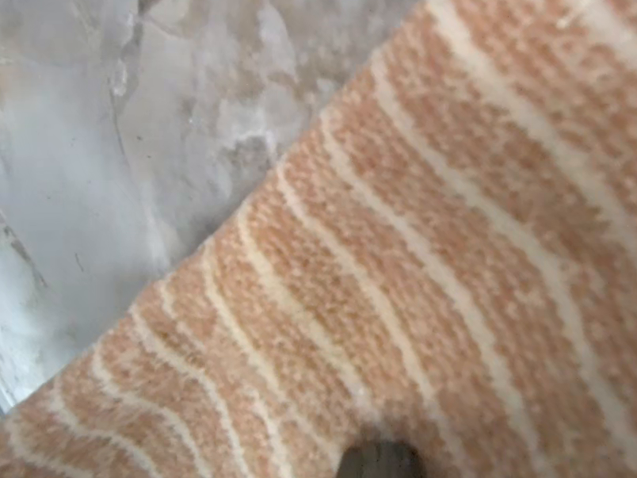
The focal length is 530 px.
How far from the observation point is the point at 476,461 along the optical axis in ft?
0.275

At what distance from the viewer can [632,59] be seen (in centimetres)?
5.9

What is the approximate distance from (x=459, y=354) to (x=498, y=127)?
33 millimetres

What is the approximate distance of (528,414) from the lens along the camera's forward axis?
0.078 meters

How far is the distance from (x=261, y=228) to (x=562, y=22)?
0.208 ft

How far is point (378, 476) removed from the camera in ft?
0.286

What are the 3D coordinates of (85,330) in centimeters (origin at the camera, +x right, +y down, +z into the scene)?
(-6.7, 2.4, 17.0)

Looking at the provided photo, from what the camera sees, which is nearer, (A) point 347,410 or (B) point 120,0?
(A) point 347,410

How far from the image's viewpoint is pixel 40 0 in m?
0.150

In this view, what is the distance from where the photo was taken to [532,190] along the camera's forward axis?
0.233ft

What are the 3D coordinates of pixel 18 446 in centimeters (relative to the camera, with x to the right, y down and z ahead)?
(-6.6, 4.2, 13.5)

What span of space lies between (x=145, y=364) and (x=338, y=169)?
6.7cm

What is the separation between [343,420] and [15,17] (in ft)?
0.470

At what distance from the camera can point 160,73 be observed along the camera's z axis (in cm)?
12.3

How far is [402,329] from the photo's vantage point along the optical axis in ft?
0.290

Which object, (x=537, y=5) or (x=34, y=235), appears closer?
(x=537, y=5)

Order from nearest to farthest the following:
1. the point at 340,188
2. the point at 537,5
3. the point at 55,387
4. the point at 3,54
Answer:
the point at 537,5, the point at 340,188, the point at 55,387, the point at 3,54

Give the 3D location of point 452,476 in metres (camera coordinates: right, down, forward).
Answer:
(0.022, 0.034, 0.087)

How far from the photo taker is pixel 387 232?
86 millimetres

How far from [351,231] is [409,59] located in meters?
0.028

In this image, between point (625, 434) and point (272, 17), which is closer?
point (625, 434)

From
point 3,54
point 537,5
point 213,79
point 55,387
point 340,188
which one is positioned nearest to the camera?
point 537,5
